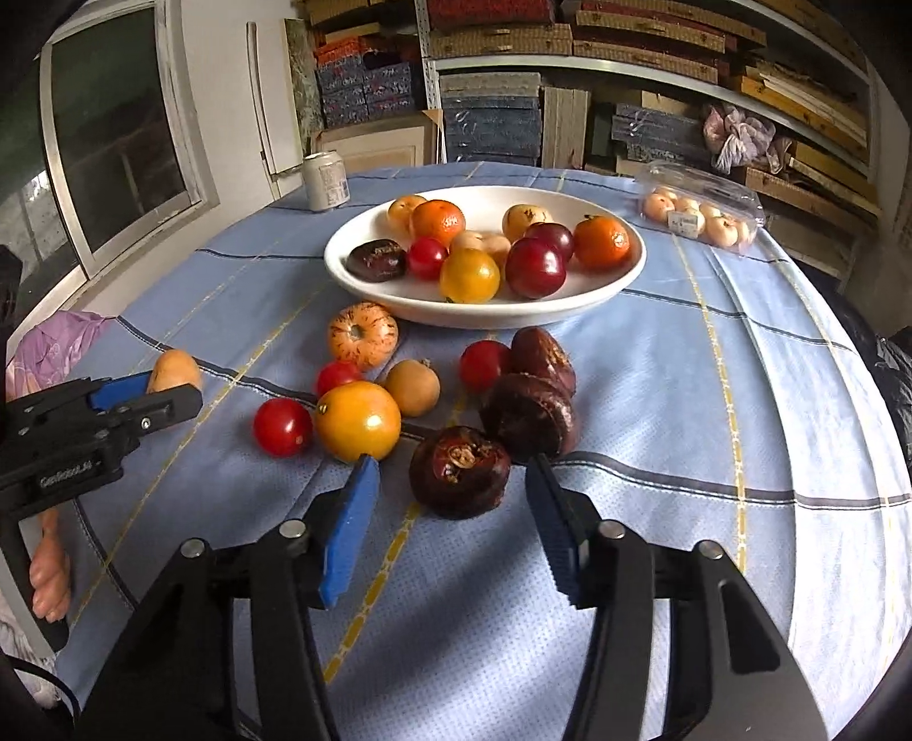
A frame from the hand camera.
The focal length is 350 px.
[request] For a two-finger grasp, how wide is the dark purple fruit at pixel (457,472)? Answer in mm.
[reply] 39 mm, roughly.
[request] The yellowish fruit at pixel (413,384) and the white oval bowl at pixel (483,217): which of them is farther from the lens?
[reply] The more distant is the white oval bowl.
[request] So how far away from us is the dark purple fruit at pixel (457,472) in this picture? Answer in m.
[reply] Around 0.131 m.
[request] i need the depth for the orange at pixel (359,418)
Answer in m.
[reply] Close to 0.141 m.
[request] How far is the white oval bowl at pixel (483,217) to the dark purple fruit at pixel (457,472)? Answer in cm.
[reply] Roughly 29.5 cm.
